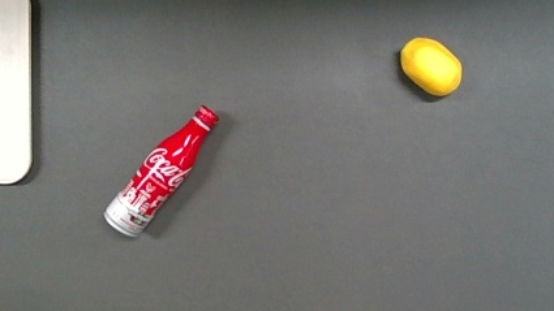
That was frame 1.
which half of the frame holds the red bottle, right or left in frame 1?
Left
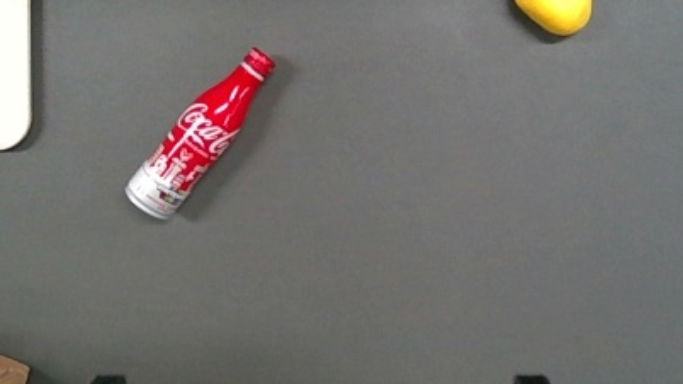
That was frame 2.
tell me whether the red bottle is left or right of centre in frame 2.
Left
